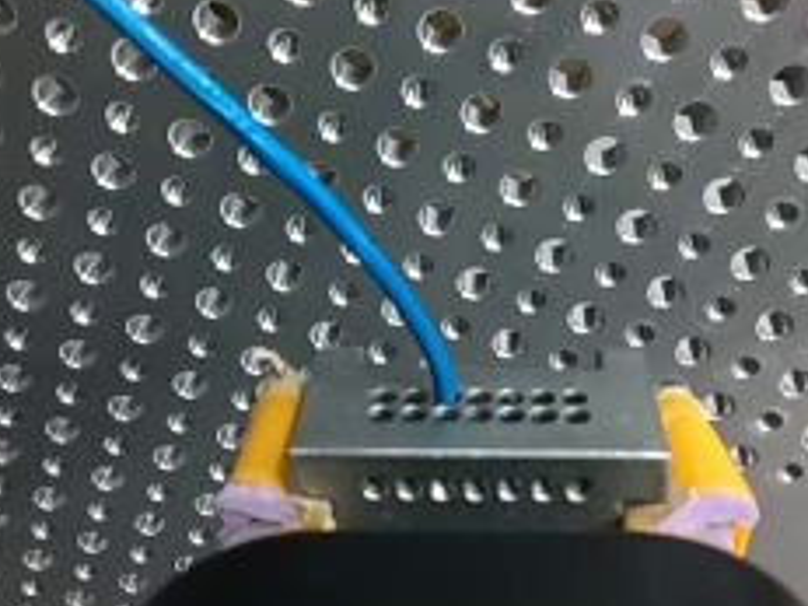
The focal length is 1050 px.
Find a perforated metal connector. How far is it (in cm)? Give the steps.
Location: (536, 457)
Endpoints: (295, 441), (662, 441)
Apparent span = 662 − 295 = 367 px
Physical span ≈ 4.0 cm
Depth = focal length × physical span ÷ apparent span = 1050 × 4.0 ÷ 367 = 11.4 cm
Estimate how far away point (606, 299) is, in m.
0.25
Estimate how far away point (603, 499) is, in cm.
11.6
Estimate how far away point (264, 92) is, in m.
0.23
